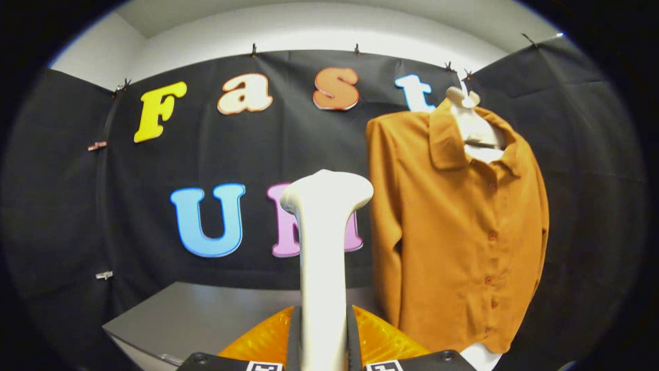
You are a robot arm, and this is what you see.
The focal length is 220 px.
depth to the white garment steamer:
0.141 m
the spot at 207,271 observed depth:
0.748 m
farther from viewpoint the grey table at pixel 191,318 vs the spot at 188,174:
The spot at 188,174
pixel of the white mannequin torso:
474,127
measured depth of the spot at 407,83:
0.979 m
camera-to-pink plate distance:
Not in view
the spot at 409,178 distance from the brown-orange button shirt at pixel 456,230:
0.125 m
